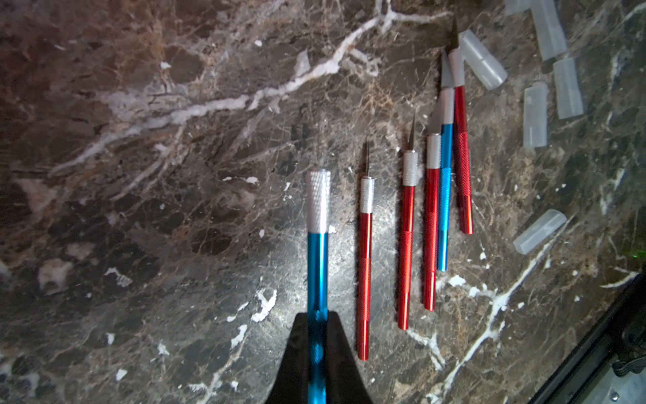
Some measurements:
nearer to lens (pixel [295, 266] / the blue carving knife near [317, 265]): the blue carving knife near [317, 265]
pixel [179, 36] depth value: 11.0 cm
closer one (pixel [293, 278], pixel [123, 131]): pixel [123, 131]
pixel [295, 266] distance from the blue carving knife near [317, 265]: 6.1 cm
